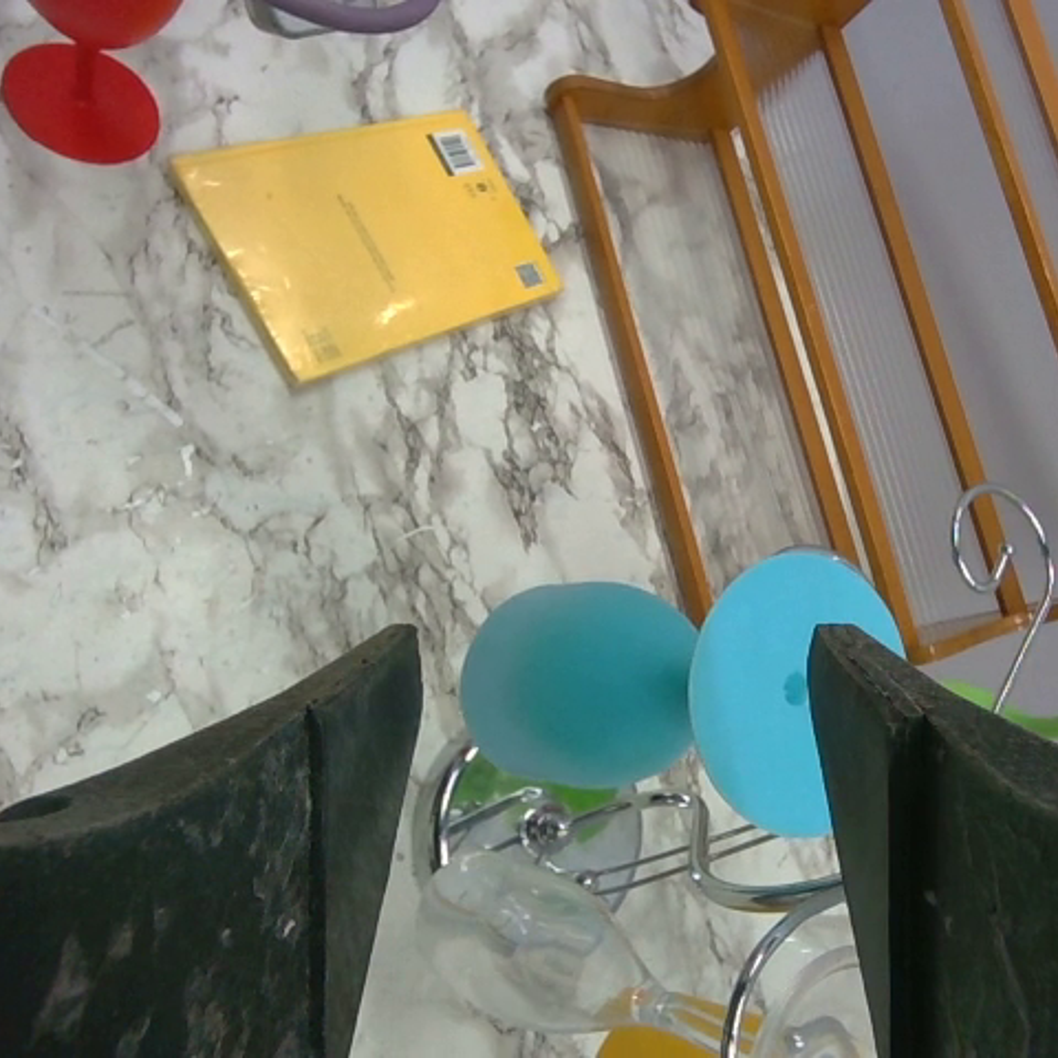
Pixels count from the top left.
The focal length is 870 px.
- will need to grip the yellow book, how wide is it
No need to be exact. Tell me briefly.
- Probably around 6 in.
